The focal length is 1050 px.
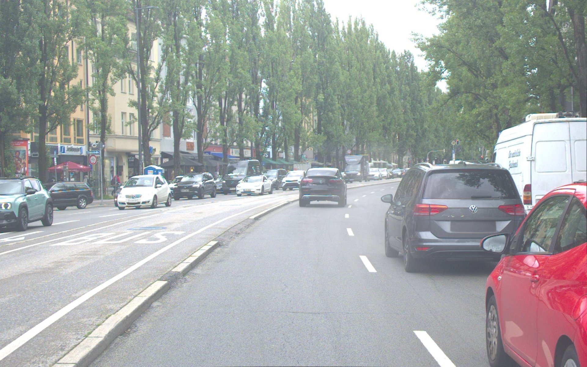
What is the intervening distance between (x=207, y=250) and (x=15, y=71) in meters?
44.9

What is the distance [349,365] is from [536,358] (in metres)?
1.95

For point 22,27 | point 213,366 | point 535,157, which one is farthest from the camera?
point 22,27

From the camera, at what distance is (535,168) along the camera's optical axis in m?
20.5

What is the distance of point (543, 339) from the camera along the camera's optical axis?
251 inches

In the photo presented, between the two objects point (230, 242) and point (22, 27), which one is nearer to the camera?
point (230, 242)

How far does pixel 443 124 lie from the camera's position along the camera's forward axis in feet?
217

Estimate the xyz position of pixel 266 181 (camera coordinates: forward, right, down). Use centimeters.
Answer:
(7288, -176, 15)

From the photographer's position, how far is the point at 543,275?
6475mm

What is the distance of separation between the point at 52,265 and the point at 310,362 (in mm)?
8165

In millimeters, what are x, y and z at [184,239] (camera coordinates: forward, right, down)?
(20938, -2138, 1193)

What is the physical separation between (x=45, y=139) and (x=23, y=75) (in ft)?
19.2

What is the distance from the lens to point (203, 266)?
16314 mm

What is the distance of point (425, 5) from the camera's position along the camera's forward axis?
66.0 meters

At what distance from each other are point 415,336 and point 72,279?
560cm

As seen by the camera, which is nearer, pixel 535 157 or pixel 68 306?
pixel 68 306

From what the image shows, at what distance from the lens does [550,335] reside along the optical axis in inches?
246

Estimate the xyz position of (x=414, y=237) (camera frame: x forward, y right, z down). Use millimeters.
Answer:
(15703, 1847, 864)

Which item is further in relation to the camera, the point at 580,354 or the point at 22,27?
the point at 22,27

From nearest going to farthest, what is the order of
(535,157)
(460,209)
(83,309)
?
(83,309) → (460,209) → (535,157)

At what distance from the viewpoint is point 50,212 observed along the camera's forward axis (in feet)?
103

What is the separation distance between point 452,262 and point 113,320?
6.67 metres

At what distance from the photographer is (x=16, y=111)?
58.7 metres
